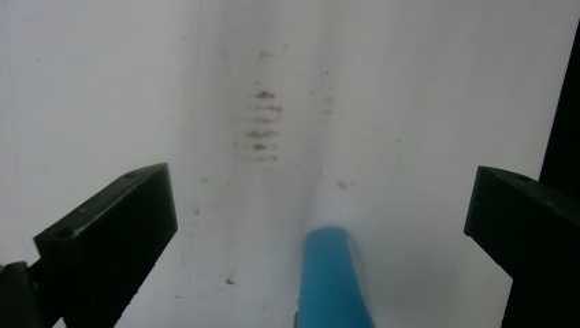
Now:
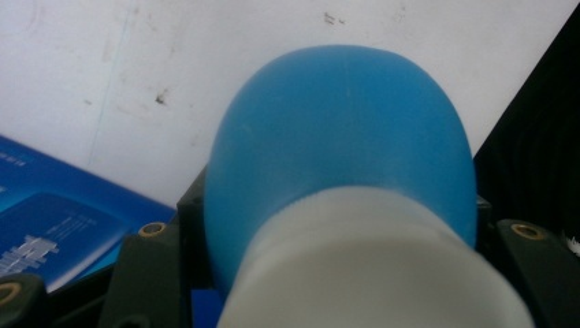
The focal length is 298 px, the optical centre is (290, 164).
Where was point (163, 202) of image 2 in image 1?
out of view
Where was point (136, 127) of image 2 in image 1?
[216, 306]
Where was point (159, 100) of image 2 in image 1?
[229, 282]
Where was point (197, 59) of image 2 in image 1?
[249, 244]
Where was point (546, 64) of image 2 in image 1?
[553, 157]
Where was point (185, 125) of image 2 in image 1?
[253, 295]
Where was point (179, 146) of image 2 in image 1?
[253, 313]
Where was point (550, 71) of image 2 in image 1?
[561, 160]
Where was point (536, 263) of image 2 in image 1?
on the gripper
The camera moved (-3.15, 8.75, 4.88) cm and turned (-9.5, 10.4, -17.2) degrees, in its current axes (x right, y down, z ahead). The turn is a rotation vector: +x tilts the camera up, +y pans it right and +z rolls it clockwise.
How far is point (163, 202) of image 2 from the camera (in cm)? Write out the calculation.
Same point in image 1: out of view, so can't triangulate
Depth ≈ 26.2 cm
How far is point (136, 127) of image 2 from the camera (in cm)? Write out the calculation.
Same point in image 1: (216, 306)
Lens distortion: small
Corrected for the turn = (216, 306) rotated by (9.5, -10.4, 17.2) degrees = (129, 222)
Shift in y = 222 − 127 = 95 px
Pixels from centre = 222 − 164 = 58 px
Depth = (focal length × move down − pixels from centre × move ahead) / shift = (298 × 8.75 − 58 × 4.88) / 95 = (2607.5 − 283.04) / 95 = 2324.46 / 95 = 24.5 cm
